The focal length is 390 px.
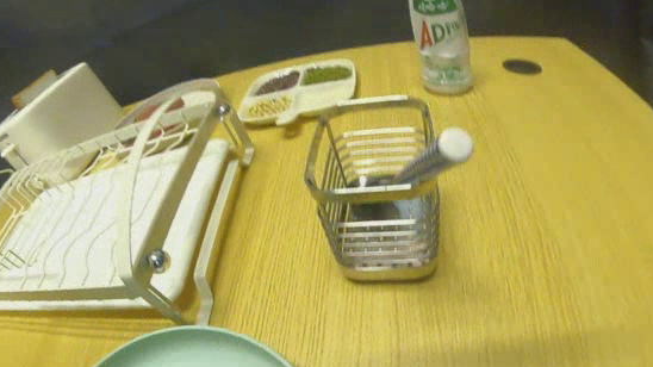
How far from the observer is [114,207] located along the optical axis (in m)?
0.406

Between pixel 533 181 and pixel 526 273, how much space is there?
4.18 inches

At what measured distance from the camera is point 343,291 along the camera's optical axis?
249mm

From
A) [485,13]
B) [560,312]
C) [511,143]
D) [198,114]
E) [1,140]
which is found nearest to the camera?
[560,312]

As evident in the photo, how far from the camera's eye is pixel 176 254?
30.6 centimetres

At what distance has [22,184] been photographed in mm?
487

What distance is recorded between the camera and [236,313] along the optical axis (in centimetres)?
25.6

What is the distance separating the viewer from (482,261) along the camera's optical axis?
241 millimetres

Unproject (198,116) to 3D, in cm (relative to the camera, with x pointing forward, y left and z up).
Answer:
(41.1, 13.8, 9.0)

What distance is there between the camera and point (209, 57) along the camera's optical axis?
2.504 feet

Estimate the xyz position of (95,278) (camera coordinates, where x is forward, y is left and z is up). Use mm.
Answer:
(313, 219, -93)

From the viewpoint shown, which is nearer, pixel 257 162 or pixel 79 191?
pixel 257 162

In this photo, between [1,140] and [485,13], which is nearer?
[1,140]

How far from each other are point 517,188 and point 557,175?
4.3cm

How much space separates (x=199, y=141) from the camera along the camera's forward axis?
1.131 ft

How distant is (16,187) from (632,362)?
752 millimetres

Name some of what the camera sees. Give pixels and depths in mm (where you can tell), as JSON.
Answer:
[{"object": "wire basket", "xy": [374, 206]}, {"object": "spoon", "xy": [429, 160]}, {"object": "table", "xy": [605, 319], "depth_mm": 177}]

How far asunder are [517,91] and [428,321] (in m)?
0.356
